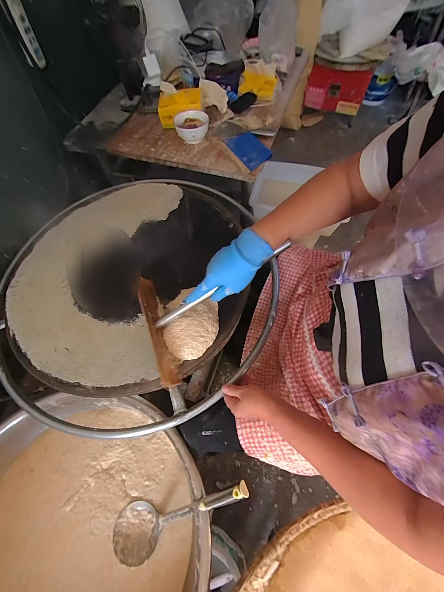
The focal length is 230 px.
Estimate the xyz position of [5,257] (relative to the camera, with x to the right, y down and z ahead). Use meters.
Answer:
(-0.800, -0.142, 0.844)

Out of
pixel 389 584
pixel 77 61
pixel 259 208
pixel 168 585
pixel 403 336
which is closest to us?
pixel 403 336

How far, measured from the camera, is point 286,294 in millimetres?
630

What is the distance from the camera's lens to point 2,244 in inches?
32.67

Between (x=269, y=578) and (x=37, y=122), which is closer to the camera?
(x=269, y=578)

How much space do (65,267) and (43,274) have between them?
5.8 centimetres

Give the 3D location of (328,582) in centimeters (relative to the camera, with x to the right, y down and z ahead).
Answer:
(19.4, 51.9, 41.3)

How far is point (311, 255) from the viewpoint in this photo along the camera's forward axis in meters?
0.608

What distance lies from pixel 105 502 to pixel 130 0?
6.122 feet

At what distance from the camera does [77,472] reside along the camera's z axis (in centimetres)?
58.6

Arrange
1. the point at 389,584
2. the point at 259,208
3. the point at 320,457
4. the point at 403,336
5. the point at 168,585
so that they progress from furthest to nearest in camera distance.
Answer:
1. the point at 259,208
2. the point at 168,585
3. the point at 389,584
4. the point at 320,457
5. the point at 403,336

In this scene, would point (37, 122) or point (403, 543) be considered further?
point (37, 122)

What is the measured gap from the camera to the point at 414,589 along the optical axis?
0.415 meters

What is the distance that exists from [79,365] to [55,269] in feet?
0.861

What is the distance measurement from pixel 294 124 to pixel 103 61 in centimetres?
128.4

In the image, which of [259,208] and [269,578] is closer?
[269,578]

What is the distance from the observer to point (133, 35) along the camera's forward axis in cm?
102.8

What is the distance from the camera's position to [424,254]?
197 millimetres

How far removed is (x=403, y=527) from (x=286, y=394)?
0.242 m

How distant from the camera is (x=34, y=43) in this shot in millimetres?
824

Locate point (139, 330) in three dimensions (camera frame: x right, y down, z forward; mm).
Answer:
(-175, 73, 484)

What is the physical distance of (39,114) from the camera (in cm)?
84.7

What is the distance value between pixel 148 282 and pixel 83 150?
0.825 meters
